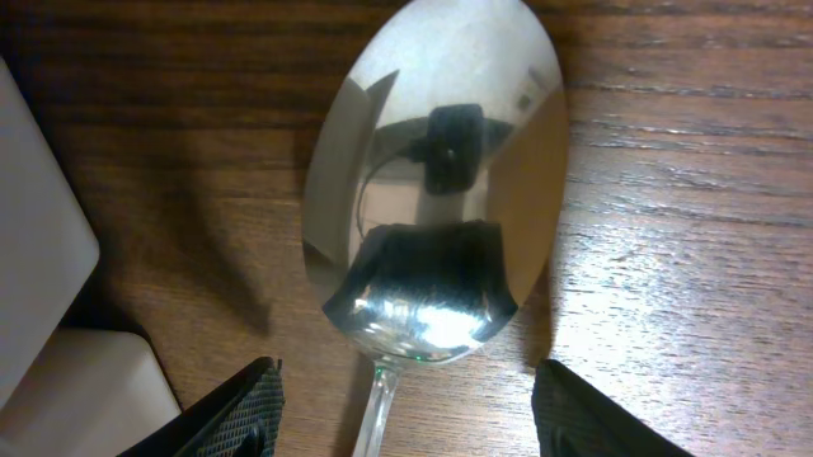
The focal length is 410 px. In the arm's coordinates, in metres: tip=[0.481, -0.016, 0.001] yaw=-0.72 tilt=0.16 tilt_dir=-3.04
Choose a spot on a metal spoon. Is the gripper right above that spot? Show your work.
Metal spoon: at (436, 185)
Spot straight below the gripper: (405, 352)
Error right in the picture ≈ 0.005 m
Error up in the picture ≈ 0.051 m
Picture right, in the arm's axes = (cos(yaw), sin(yaw)) = (cos(-0.72), sin(-0.72)) = (0.752, -0.659)
Picture up, in the arm's axes = (-sin(yaw), cos(yaw)) = (0.659, 0.752)
Move = error right × picture right + error up × picture up = 0.005 × (0.752, -0.659) + 0.051 × (0.659, 0.752) = (0.037, 0.035) m
Target = tip + move = (0.481, -0.016) + (0.037, 0.035) = (0.518, 0.019) m
Length of the move = √(0.037² + 0.035²) = 0.051 m
Lined up (within 0.02 m)? 0.051 ≥ 0.02, so no
